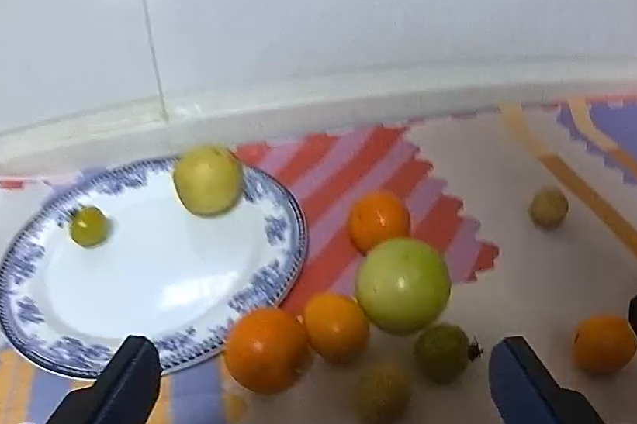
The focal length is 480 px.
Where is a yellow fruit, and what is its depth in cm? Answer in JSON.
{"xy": [209, 180], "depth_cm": 31.4}
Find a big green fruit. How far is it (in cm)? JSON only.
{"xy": [403, 286], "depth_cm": 22.4}
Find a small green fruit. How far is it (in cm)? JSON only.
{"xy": [88, 226], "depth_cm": 30.4}
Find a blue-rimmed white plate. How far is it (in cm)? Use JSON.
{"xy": [43, 315], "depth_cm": 25.4}
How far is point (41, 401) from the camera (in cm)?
21.0
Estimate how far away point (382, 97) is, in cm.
41.0
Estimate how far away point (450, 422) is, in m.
0.203
